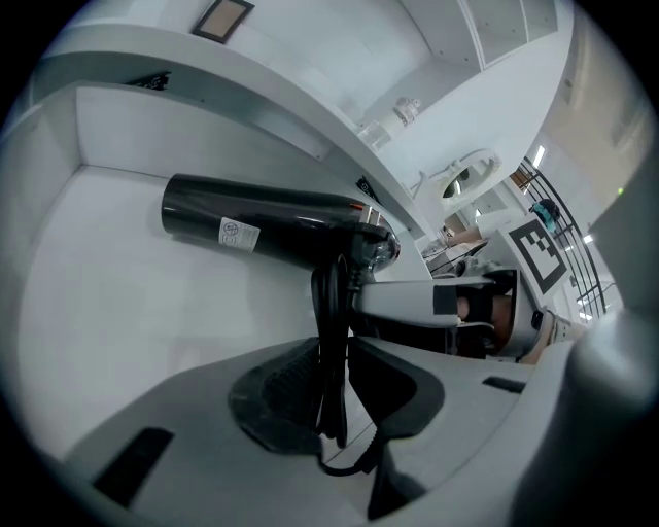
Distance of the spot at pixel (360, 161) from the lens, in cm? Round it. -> 12 cm.
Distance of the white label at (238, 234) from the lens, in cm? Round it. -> 11 cm.
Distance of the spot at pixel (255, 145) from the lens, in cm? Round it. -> 11 cm.
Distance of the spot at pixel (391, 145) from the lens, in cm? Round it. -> 68 cm.
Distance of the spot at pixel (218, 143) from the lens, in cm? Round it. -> 10 cm.
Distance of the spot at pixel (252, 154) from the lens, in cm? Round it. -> 12 cm.
